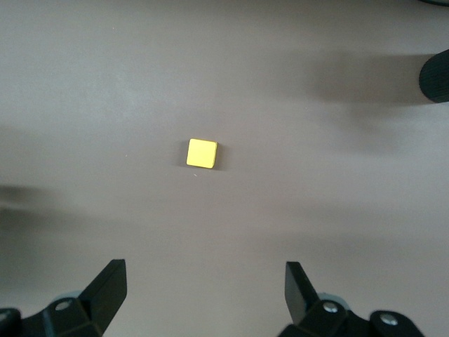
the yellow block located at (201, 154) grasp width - 5.3 cm
